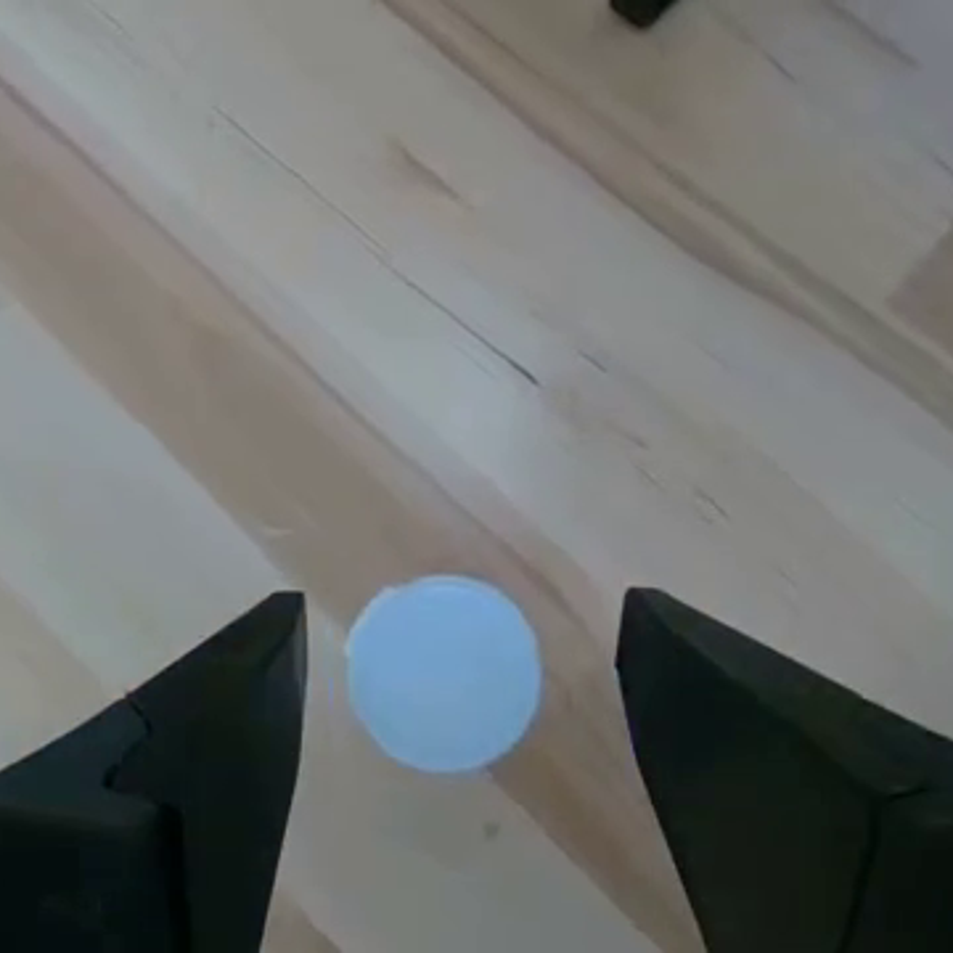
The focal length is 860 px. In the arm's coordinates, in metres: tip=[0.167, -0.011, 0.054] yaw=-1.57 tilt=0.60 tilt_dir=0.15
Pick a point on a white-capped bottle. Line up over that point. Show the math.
White-capped bottle: at (440, 673)
Spot straight below the gripper: (473, 629)
Error right in the picture ≈ -0.005 m
Error up in the picture ≈ -0.006 m
Picture right, in the arm's axes = (cos(yaw), sin(yaw)) = (cos(-1.57), sin(-1.57)) = (0.001, -1.000)
Picture up, in the arm's axes = (-sin(yaw), cos(yaw)) = (1.000, 0.001)
Move = error right × picture right + error up × picture up = -0.005 × (0.001, -1.000) + (-0.006) × (1.000, 0.001) = (-0.006, 0.005) m
Goal = tip + move = (0.167, -0.011) + (-0.006, 0.005) = (0.161, -0.006) m
Length of the move = √((-0.006)² + 0.005²) = 0.008 m
Lined up already (within 0.02 m)? 0.008 < 0.02, so yes
